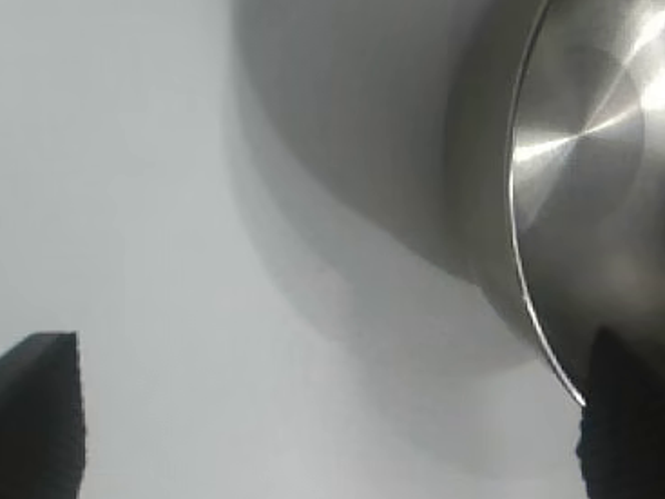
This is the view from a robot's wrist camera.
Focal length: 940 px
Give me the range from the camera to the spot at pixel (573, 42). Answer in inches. 13.6 in or so.
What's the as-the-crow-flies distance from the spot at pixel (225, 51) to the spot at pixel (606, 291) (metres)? Roughly 0.173 m in a straight line.
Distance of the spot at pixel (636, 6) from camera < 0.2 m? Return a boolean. false
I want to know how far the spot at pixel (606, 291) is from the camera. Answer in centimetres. It's about 36.6 cm away.
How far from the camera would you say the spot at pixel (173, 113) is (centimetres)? Depth: 30.5 cm.
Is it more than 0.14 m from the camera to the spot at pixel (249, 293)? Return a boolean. true
